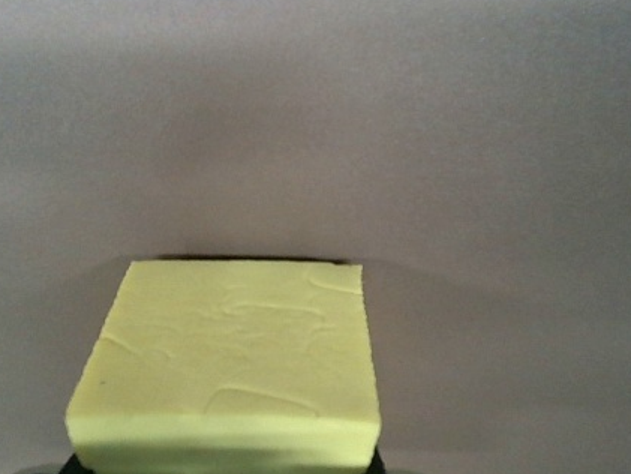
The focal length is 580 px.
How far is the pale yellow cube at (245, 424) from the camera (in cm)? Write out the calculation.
Real span ≈ 6.2 cm
Endpoints: (68, 424), (379, 424)
Apparent span = 379 - 68 = 311 px
Distance from the camera = focal length * real span / apparent span = 580 * 6.2 / 311 = 11.6 cm
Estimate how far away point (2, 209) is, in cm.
16.5
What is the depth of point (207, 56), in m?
0.144
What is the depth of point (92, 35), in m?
0.143
